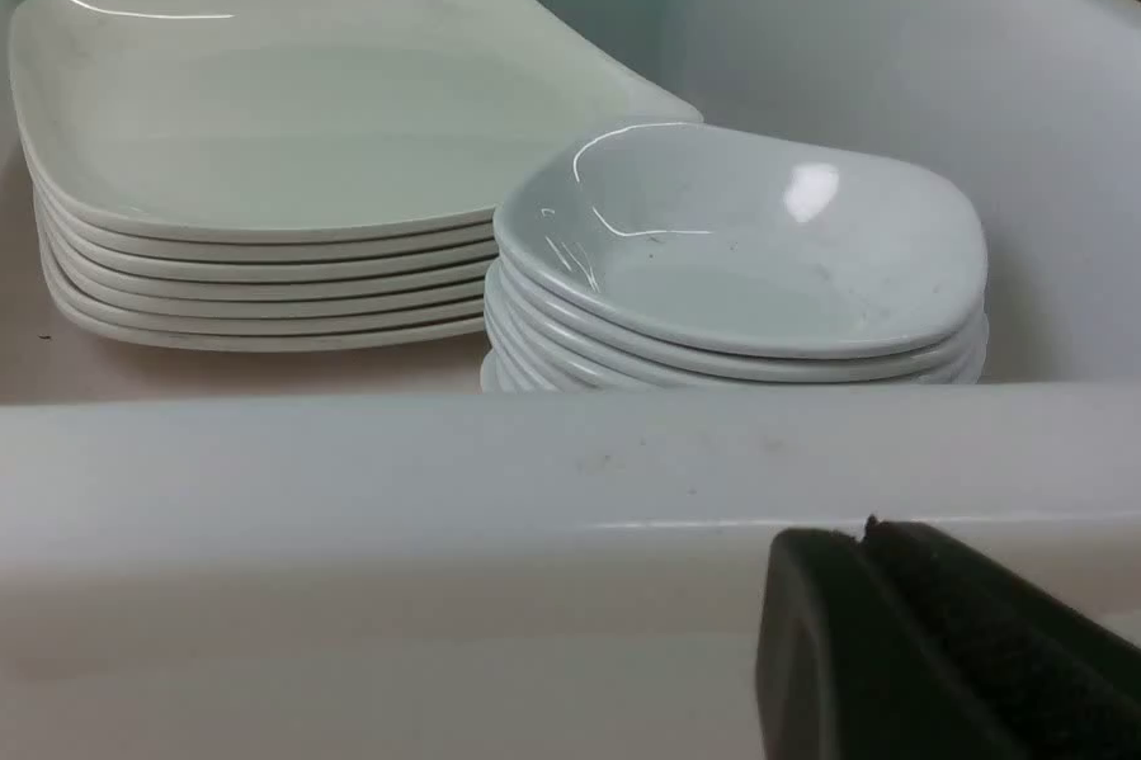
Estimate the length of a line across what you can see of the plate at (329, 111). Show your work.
Actual size ≈ 23.5 cm
Edge pixels: (20, 131), (646, 80)
Apparent size = √((646 − 20)² + (131 − 80)²) = 628 px
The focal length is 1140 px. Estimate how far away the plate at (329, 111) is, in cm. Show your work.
Depth = focal length × actual size ÷ apparent size = 1140 × 23.5 ÷ 628 = 42.7 cm
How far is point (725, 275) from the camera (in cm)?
33.5
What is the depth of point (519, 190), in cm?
32.8
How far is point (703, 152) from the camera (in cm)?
36.0
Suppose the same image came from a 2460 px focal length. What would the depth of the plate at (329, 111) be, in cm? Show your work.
Depth = focal length × actual size ÷ apparent size = 2460 × 23.5 ÷ 628 = 92.1 cm
